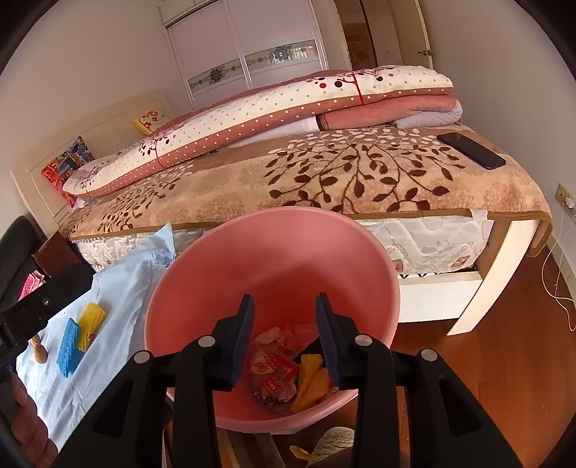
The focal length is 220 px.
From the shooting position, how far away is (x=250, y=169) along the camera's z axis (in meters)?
0.42

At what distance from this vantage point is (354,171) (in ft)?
1.05

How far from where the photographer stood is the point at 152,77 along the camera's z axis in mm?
1545

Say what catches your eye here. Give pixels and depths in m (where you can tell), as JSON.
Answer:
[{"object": "pink bucket", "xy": [202, 259], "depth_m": 0.246}, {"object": "peanut", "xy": [39, 351]}, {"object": "black phone", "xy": [472, 149]}, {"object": "white charger cable", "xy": [556, 286]}, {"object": "pale blue cloth", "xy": [119, 288], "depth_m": 0.271}, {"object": "yellow foam net", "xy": [90, 324]}]

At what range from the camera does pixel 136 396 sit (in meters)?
0.04

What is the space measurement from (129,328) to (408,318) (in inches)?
22.61

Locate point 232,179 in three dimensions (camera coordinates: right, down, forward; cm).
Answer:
(-10.5, -12.6, 41.1)

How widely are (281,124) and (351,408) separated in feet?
2.42

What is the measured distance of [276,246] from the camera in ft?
0.90

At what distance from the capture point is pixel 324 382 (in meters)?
0.25

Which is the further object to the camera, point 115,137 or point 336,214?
point 115,137

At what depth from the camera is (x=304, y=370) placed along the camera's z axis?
26.7 cm

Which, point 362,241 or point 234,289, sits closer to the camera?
point 362,241

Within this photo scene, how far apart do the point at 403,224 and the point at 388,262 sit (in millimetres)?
189

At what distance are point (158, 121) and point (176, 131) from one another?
1523 millimetres

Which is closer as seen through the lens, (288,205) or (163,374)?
(163,374)

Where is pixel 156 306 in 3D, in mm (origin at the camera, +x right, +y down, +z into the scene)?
(-128, 61, 186)

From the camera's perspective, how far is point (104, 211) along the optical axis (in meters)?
0.59
